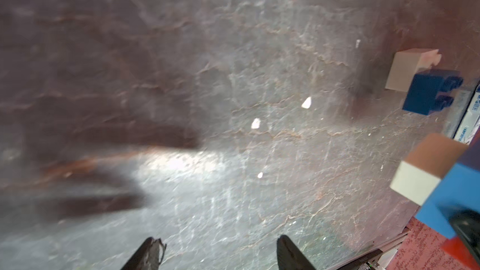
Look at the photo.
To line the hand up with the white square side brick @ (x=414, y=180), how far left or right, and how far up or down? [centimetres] right: 12.8, up: 1.0
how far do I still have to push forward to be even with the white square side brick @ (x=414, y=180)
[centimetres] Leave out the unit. 3.6
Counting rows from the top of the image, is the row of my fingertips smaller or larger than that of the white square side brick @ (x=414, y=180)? larger
